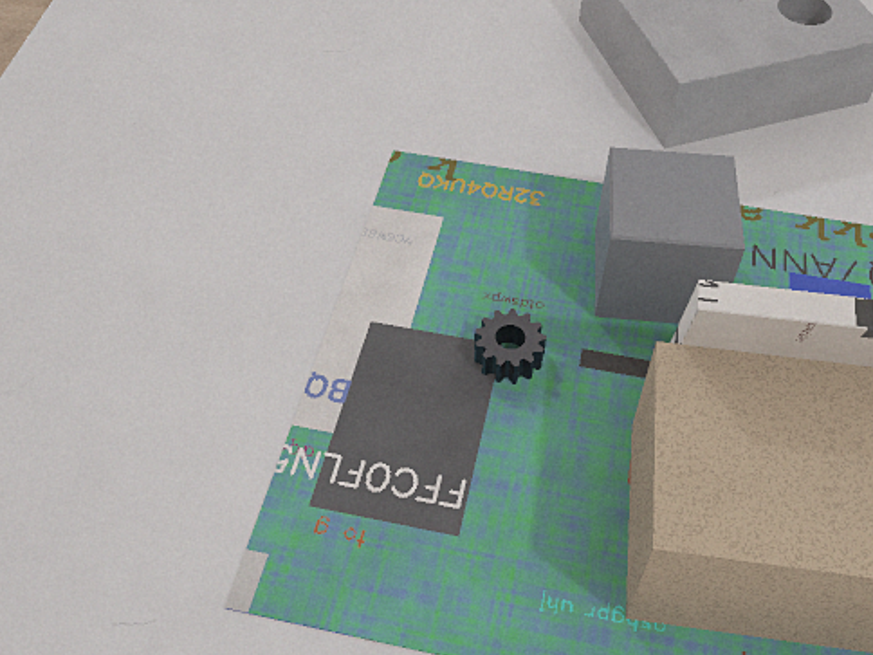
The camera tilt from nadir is 37 deg.
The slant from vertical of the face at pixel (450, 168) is 88 deg.
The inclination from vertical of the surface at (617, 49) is 0 deg.
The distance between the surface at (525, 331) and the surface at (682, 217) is 3.1 inches.
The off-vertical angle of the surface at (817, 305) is 76 deg.
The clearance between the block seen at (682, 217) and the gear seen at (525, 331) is 1.1 inches.
